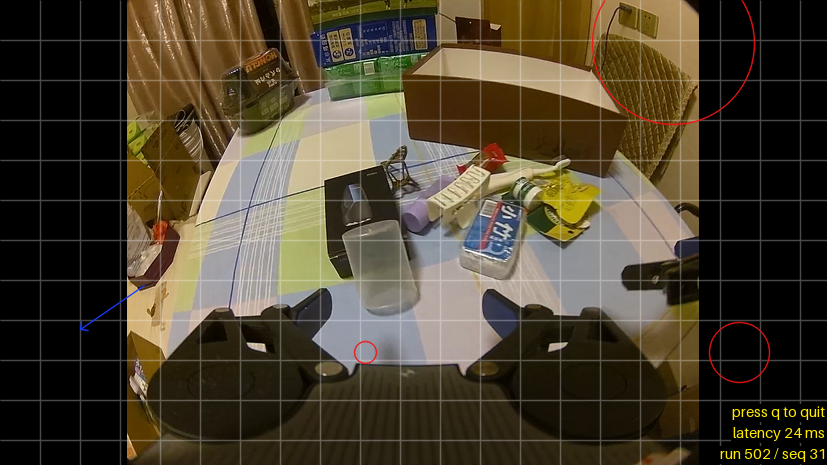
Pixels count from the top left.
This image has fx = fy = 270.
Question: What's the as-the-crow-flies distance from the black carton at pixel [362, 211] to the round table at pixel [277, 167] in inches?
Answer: 10.2in.

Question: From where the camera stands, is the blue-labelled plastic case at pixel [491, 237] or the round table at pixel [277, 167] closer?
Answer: The blue-labelled plastic case.

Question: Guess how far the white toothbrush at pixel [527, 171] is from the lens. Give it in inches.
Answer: 13.0in.

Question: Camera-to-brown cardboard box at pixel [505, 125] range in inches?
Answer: 13.7in.

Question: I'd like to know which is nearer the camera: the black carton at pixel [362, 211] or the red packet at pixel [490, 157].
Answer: The black carton.

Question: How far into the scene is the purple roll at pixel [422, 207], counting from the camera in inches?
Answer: 11.6in.

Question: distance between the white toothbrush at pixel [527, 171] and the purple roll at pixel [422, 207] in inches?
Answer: 6.2in.

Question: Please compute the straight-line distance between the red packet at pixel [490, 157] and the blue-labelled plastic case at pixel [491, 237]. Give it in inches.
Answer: 5.2in.

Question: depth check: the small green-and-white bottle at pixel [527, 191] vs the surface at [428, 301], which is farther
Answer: The small green-and-white bottle at pixel [527, 191].

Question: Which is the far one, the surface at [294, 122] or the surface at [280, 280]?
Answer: The surface at [294, 122].

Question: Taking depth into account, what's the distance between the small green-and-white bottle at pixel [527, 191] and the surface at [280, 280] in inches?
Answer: 12.2in.

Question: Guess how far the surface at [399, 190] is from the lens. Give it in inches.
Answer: 14.2in.

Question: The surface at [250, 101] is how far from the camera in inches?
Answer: 18.4in.

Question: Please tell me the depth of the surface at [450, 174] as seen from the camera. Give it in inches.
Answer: 14.7in.

